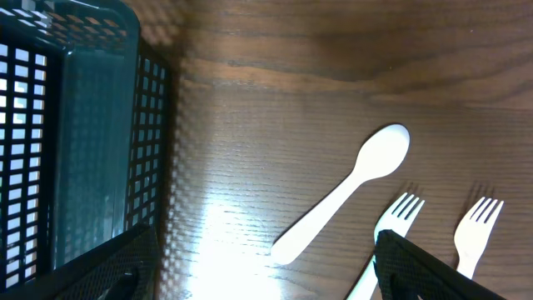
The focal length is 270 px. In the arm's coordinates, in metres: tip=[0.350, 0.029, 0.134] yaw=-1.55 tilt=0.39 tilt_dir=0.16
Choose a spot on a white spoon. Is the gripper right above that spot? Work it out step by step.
White spoon: at (384, 150)
Where the gripper would land: (274, 180)
Gap right in the image ≈ 0.093 m
Gap up in the image ≈ 0.028 m
Image right, in the arm's axes = (cos(yaw), sin(yaw)) = (cos(-1.55), sin(-1.55)) = (0.021, -1.000)
Image up, in the arm's axes = (-sin(yaw), cos(yaw)) = (1.000, 0.021)
Move = gap right · image right + gap up · image up = 0.093 · (0.021, -1.000) + 0.028 · (1.000, 0.021) = (0.030, -0.092) m
New position = tip + move = (0.350, 0.029) + (0.030, -0.092) = (0.380, -0.063) m
Length of the move = √(0.030² + (-0.092)²) = 0.097 m
Lined up (within 0.02 m)? 0.097 ≥ 0.02, so no
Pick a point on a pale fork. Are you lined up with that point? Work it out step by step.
Pale fork: at (475, 228)
Where the gripper would land: (274, 180)
Gap right in the image ≈ 0.170 m
Gap up in the image ≈ -0.039 m
Image right, in the arm's axes = (cos(yaw), sin(yaw)) = (cos(-1.55), sin(-1.55)) = (0.021, -1.000)
Image up, in the arm's axes = (-sin(yaw), cos(yaw)) = (1.000, 0.021)
Move = gap right · image right + gap up · image up = 0.170 · (0.021, -1.000) + (-0.039) · (1.000, 0.021) = (-0.035, -0.171) m
New position = tip + move = (0.350, 0.029) + (-0.035, -0.171) = (0.315, -0.142) m
Length of the move = √((-0.035)² + (-0.171)²) = 0.175 m
Lined up (within 0.02 m)? 0.175 ≥ 0.02, so no
